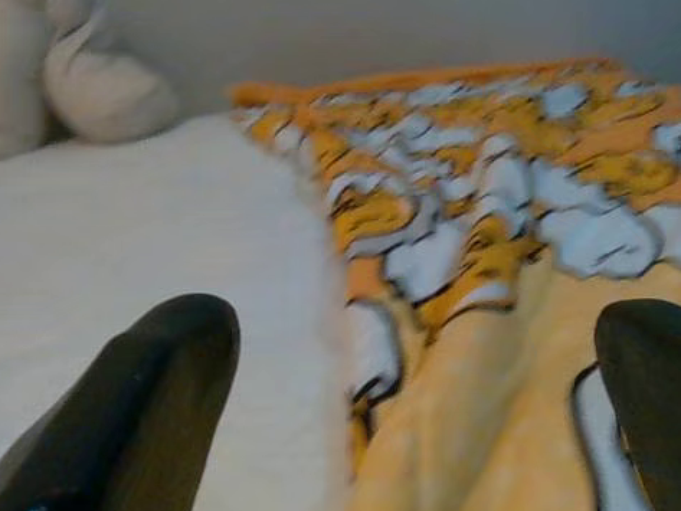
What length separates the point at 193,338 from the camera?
8.4cm

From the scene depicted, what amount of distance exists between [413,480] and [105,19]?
106.4 cm

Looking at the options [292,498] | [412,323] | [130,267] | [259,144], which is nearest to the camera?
[292,498]

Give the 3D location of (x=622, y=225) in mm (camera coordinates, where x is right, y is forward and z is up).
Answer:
(255, 515, 27)

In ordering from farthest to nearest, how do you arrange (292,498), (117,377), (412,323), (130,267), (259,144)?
(259,144) > (130,267) > (412,323) > (292,498) > (117,377)

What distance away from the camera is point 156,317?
9.0 cm

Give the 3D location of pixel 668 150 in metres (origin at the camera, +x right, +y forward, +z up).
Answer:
(0.386, 0.669, 0.124)

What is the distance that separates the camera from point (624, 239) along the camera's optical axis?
1.609 ft

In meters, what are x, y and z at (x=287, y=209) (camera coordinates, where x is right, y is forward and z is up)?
(-0.062, 0.685, 0.053)

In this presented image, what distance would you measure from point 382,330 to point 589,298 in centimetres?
15.7

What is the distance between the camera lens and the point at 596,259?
0.467m

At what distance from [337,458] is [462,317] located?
0.111 m

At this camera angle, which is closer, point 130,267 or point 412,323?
point 412,323

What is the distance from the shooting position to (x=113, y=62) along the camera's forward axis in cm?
104.5

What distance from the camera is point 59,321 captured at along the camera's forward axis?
1.736ft

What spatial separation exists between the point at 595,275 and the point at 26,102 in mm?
995

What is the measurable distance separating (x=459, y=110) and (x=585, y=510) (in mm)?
782

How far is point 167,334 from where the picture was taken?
0.082 m

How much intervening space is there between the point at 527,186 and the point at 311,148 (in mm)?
307

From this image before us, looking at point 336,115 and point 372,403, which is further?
point 336,115

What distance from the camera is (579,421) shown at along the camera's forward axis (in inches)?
11.47

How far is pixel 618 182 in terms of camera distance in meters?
0.608
